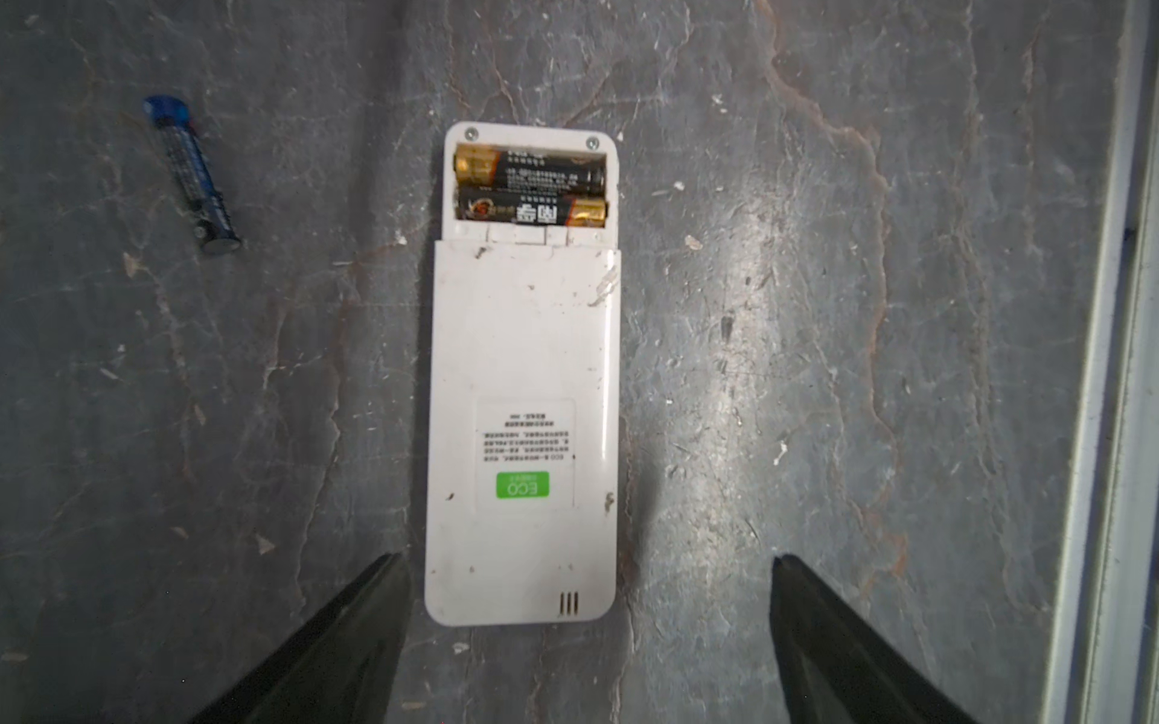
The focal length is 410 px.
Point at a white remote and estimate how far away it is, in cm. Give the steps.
Position in the image: (521, 388)
Edge pixels: (429, 373), (619, 376)
Apparent size = √((619 - 429)² + (376 - 373)²) = 190 px
Actual size ≈ 5.5 cm
Depth = focal length × actual size / apparent size = 410 × 5.5 / 190 = 11.9 cm
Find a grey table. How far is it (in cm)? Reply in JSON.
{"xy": [815, 314], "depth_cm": 14.5}
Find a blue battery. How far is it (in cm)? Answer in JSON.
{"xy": [191, 172], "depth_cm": 11.6}
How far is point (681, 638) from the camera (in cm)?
13.7
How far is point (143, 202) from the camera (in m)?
0.12
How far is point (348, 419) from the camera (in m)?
0.13
